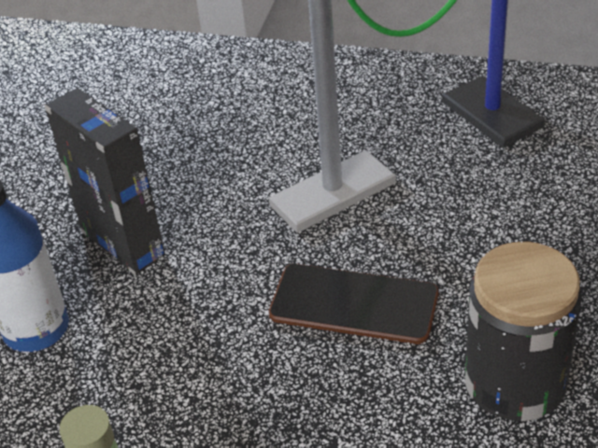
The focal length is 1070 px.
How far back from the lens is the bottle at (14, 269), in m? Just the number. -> 0.935
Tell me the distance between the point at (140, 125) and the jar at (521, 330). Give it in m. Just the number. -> 0.587
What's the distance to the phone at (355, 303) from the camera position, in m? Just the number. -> 1.010
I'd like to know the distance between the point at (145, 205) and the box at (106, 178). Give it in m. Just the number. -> 0.057
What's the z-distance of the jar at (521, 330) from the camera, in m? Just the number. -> 0.827
